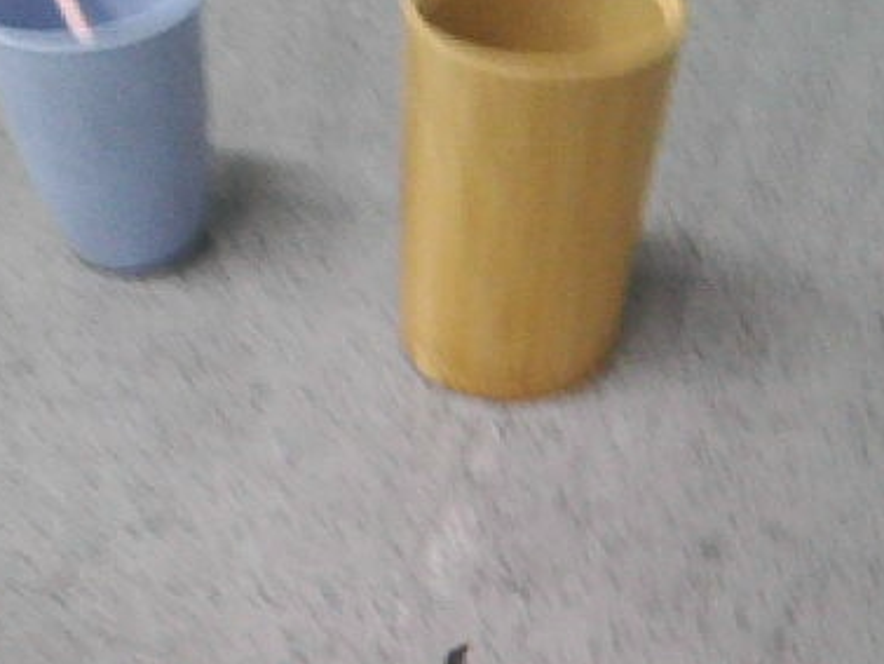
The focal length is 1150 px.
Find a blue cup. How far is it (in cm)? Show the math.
Position in the image: (106, 113)
Opposite edges: (3, 110), (204, 101)
Size in pixels = √((204 − 3)² + (110 − 101)²) = 201 px
Physical size ≈ 6.8 cm
Depth = focal length × physical size ÷ size in pixels = 1150 × 6.8 ÷ 201 = 38.9 cm
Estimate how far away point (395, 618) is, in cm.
34.3
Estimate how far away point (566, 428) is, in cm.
39.4
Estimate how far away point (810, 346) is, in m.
0.42
